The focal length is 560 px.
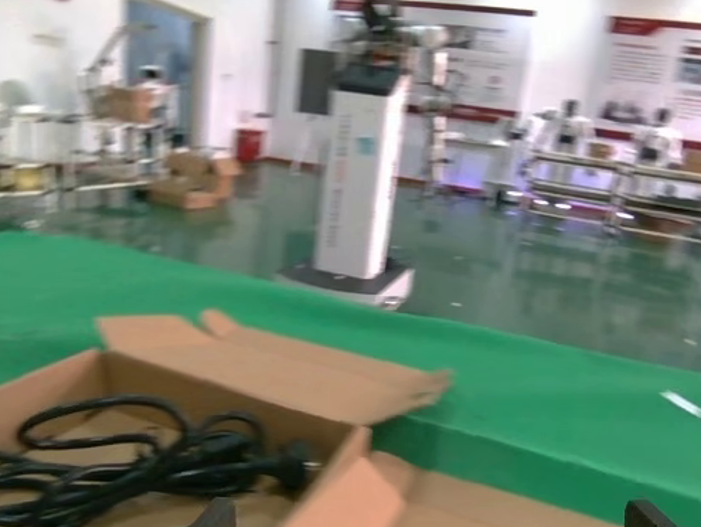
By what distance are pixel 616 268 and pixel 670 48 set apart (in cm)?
284.3

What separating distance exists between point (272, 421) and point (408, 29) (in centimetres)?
247.1

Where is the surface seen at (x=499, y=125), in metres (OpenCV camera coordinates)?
(1.682, -1.557, 6.215)

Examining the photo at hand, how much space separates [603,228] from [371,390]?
19.125 ft

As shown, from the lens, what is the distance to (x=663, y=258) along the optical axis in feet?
15.776

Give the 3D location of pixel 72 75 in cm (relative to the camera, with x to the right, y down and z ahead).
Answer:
(-240.9, -163.1, 502.3)

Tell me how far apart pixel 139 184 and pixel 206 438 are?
514.4 centimetres

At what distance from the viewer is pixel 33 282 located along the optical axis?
750 mm

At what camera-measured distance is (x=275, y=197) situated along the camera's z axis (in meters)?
5.655

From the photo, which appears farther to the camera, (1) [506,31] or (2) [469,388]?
(1) [506,31]

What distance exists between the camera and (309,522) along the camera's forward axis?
0.292 m

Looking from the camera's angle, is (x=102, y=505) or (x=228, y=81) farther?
(x=228, y=81)

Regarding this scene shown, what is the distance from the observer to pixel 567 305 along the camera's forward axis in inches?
133.77

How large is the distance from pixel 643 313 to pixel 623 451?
3318mm

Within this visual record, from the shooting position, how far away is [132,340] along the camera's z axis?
0.513 metres

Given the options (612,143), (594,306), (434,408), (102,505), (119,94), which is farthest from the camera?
(612,143)

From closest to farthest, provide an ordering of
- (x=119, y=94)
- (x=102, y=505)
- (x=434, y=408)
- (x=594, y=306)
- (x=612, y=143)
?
(x=102, y=505), (x=434, y=408), (x=594, y=306), (x=119, y=94), (x=612, y=143)

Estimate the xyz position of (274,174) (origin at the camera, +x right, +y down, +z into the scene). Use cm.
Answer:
(-89.6, -104.4, 670.0)

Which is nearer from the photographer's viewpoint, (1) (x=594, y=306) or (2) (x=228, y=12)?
(1) (x=594, y=306)

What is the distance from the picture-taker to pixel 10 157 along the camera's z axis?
4.594 m

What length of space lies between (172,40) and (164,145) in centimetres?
122.1

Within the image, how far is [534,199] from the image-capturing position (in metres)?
5.978

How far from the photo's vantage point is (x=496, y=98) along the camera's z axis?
243.65 inches
